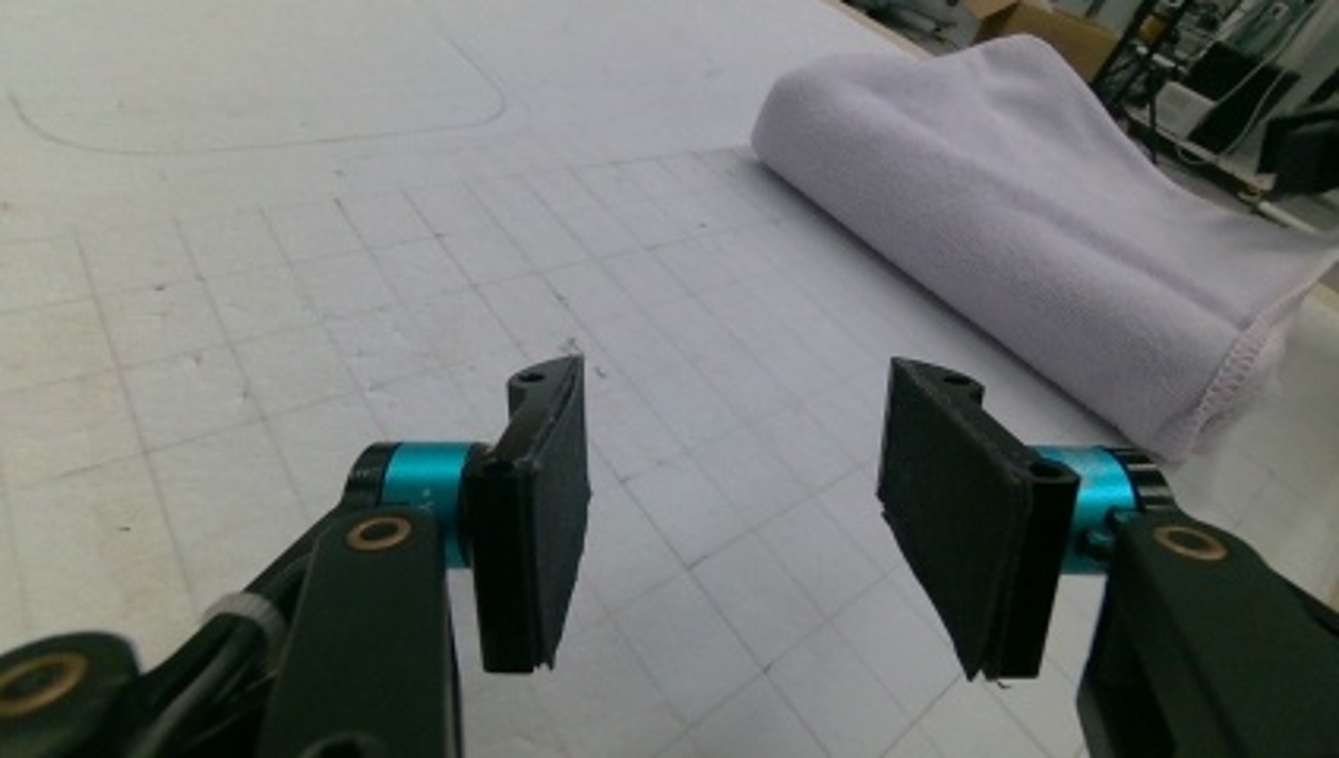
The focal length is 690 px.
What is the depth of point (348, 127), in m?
0.224
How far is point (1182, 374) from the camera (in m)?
0.196
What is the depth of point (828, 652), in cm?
13.8
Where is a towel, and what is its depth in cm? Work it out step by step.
Pixel: (961, 150)
Opposite edges: (823, 60), (1271, 368)
Size in pixels = √((1271 − 823)² + (368 − 60)²) = 544 px
Physical size ≈ 17.8 cm
Distance = focal length × physical size ÷ size in pixels = 690 × 17.8 ÷ 544 = 22.6 cm
